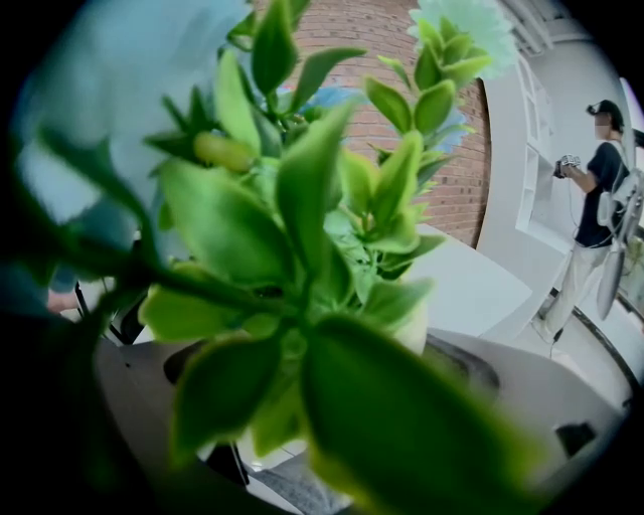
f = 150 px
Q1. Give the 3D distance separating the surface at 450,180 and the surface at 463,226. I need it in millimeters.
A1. 358 millimeters

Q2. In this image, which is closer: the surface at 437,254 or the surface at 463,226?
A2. the surface at 437,254

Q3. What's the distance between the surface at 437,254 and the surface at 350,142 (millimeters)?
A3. 565 millimeters

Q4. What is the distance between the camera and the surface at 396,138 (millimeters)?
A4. 553 millimeters

